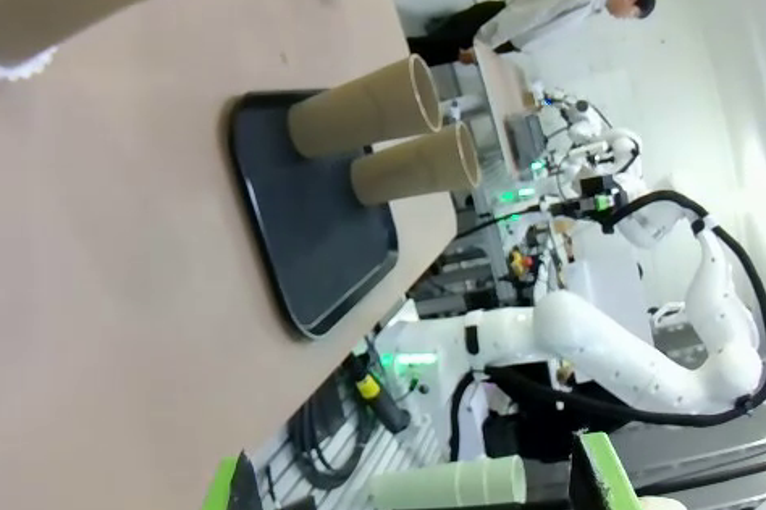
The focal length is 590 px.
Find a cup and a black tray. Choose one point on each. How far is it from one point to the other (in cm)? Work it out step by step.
Cup: pixel (391, 104), depth ≈ 59.3 cm
Black tray: pixel (327, 246), depth ≈ 68.1 cm
Difference across the image ≈ 16.3 cm
Depth difference = 68.1 - 59.3 = 8.8 cm
Straight-line distance = sqrt(difference across the image^2 + depth difference^2) = sqrt(16.3^2 + 8.8^2) = 18.5 cm
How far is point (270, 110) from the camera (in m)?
0.62
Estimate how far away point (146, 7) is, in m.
0.46
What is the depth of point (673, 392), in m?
0.91
